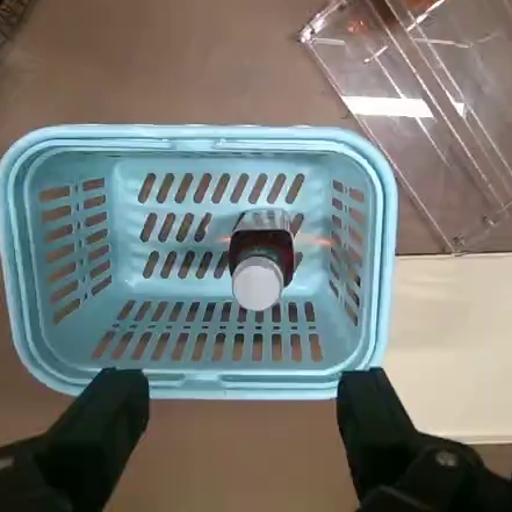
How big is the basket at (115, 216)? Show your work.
True span ≈ 32.0 cm
Edge pixels: (2, 259), (393, 264)
Span in pixels = √((393 − 2)² + (264 − 259)²) = 391 px
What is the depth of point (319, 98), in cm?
51.1
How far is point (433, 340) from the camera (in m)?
0.58
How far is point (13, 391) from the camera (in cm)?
59.6
